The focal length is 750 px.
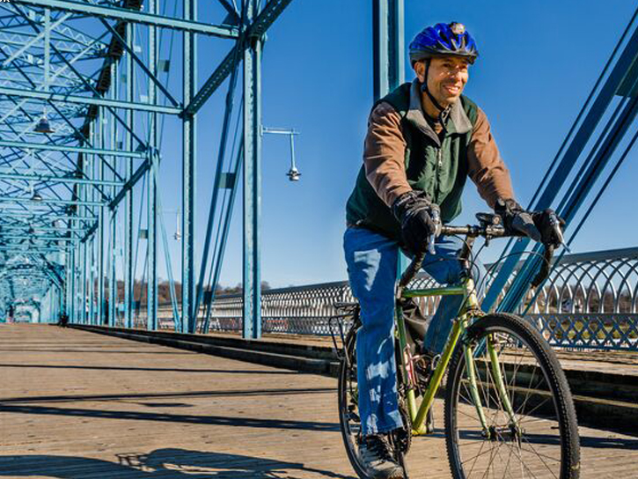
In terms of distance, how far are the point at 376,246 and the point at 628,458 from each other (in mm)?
1403

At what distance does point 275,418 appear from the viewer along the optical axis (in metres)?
4.40

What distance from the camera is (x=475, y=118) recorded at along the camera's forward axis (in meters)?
2.76

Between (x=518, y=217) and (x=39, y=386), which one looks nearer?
(x=518, y=217)

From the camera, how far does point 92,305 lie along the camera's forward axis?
3909 cm

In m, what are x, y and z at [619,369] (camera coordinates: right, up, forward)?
(2.19, -0.95, 5.59)

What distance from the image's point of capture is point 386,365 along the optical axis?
2.70 meters

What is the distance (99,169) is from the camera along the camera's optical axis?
3222 centimetres

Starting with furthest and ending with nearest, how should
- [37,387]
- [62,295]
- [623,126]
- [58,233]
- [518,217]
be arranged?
[62,295], [58,233], [37,387], [623,126], [518,217]

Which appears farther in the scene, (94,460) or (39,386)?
(39,386)

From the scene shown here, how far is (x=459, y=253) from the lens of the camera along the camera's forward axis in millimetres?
2494

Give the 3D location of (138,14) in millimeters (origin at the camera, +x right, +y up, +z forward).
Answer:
(-3009, 3751, 12362)

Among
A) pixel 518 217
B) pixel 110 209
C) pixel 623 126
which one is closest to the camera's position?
pixel 518 217

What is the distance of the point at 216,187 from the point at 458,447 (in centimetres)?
1064

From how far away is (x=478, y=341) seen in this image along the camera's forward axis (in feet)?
7.41

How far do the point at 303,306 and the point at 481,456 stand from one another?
52.4ft

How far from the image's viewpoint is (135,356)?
10.6 m

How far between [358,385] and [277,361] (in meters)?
5.63

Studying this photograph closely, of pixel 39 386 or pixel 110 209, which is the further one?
pixel 110 209

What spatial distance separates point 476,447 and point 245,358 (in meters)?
7.28

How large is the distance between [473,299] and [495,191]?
1.73ft

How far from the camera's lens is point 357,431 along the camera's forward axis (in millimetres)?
2998

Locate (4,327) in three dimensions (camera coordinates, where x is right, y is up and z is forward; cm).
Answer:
(-1832, -511, 4298)
